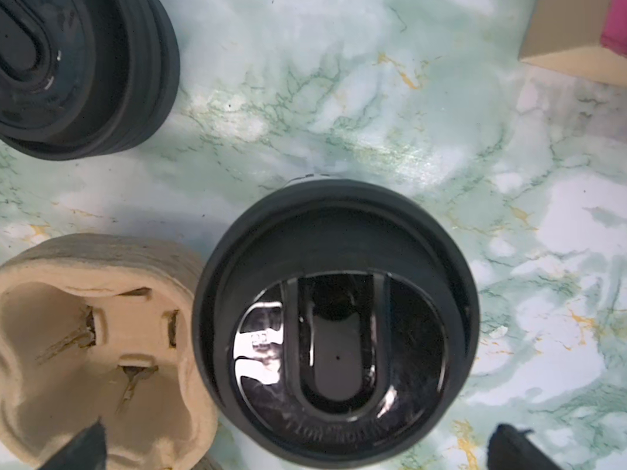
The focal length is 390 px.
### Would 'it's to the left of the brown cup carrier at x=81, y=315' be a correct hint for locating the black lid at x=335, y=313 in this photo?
No

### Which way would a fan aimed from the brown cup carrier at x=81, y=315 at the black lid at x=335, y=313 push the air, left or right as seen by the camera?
Right

